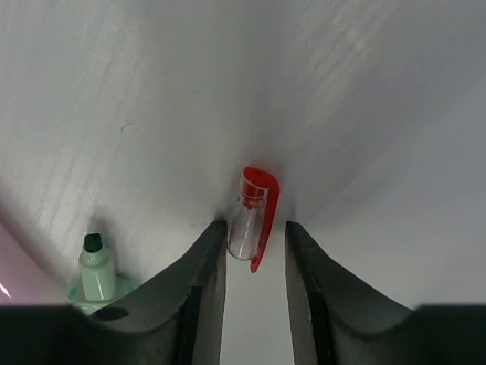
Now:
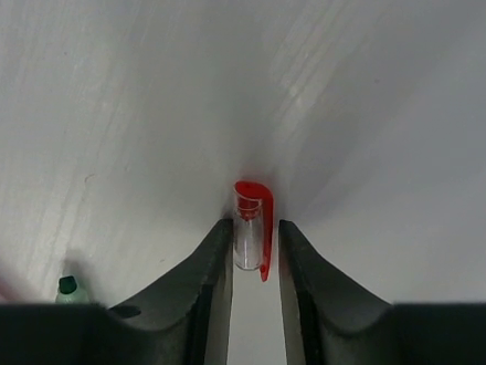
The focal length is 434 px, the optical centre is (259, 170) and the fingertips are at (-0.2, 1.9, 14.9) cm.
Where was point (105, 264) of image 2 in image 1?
[132, 225]
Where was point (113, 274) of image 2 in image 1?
[139, 237]
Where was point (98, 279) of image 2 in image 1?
[124, 240]
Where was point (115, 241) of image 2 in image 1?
[145, 202]
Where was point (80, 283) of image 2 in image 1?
[105, 243]
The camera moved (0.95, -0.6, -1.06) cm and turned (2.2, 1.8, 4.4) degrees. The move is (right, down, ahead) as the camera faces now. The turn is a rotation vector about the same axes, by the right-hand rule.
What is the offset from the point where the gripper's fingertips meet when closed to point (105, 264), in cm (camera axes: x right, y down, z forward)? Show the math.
Same point in image 1: (132, 225)
Lens distortion: small
With the camera's turn undone = (132, 225) rotated by (-2.2, -1.8, -4.4) degrees = (122, 253)
Shift in x = 122 - 105 = 17 px
Pixels from centre = 122 - 259 = -137 px
Depth = (focal length × move right - pixels from centre × move ahead) / shift = (434 × 0.95 - (-137) × (-1.06)) / 17 = (412.3 - 145.22) / 17 = 267.08 / 17 = 15.7 cm
Right of the camera = (x - centre x) × depth / focal length = (105 - 259) × 15.7 / 434 = -5.6 cm
Down from the camera = (y - centre y) × depth / focal length = (264 - 170) × 15.7 / 434 = 3.4 cm
From the fingertips = (right, down, depth) - fingertips = (-5.6, 3.4, 15.7) - (-0.2, 1.9, 14.9) = (-5.4, 1.5, 0.8) cm
Is that point where the fingertips would close? no
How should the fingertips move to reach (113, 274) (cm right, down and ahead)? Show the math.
Same point in image 1: (139, 237)
Lens distortion: small
With the camera's turn undone = (139, 237) rotated by (-2.2, -1.8, -4.4) degrees = (130, 265)
Shift in x = 130 - 113 = 17 px
Pixels from centre = 130 - 259 = -129 px
Depth = (focal length × move right - pixels from centre × move ahead) / shift = (434 × 0.95 - (-129) × (-1.06)) / 17 = (412.3 - 136.74) / 17 = 275.56 / 17 = 16.2 cm
Right of the camera = (x - centre x) × depth / focal length = (113 - 259) × 16.2 / 434 = -5.4 cm
Down from the camera = (y - centre y) × depth / focal length = (274 - 170) × 16.2 / 434 = 3.9 cm
From the fingertips = (right, down, depth) - fingertips = (-5.4, 3.9, 16.2) - (-0.2, 1.9, 14.9) = (-5.2, 2.0, 1.3) cm
Is that point where the fingertips would close? no
